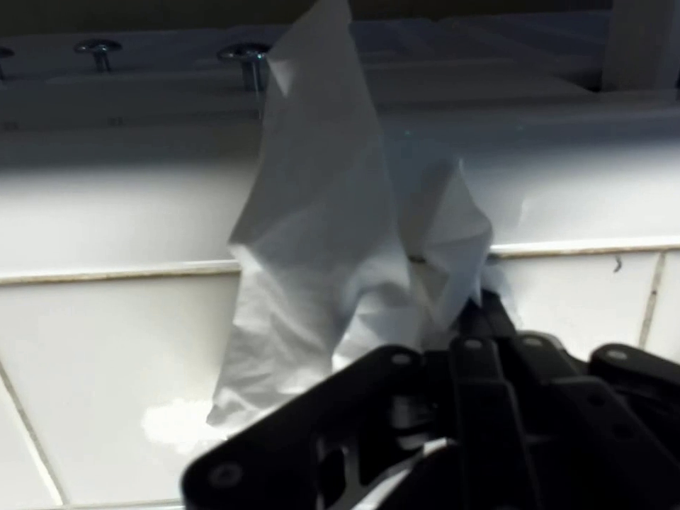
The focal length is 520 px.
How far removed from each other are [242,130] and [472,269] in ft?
0.259

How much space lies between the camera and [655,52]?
24.2 cm

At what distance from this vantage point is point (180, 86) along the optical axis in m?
0.305

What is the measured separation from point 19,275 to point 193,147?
0.069 metres

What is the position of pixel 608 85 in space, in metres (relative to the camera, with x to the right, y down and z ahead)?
(0.163, -0.103, 0.304)

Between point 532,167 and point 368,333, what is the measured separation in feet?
0.220

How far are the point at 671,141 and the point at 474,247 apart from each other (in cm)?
6.4

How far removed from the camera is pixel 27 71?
40.2 cm

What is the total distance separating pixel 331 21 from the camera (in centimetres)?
15.3

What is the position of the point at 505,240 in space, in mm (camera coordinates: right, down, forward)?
(51, -4, 156)

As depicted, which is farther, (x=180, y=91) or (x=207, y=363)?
(x=180, y=91)

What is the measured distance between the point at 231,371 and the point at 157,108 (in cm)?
15.2

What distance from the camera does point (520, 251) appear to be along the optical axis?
0.158 m

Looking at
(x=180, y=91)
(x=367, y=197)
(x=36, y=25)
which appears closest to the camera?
(x=367, y=197)

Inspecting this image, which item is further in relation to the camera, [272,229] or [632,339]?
[632,339]

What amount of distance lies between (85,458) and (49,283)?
0.255 feet

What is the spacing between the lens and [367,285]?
151mm

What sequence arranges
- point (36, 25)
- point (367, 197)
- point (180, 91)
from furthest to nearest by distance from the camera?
1. point (36, 25)
2. point (180, 91)
3. point (367, 197)

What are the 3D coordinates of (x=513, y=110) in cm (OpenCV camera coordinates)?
(5.1, -4.3, 15.0)

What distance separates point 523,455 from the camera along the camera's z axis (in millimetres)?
80

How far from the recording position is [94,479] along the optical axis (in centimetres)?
21.1

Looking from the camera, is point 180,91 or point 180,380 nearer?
point 180,380

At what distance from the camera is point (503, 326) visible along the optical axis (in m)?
0.136
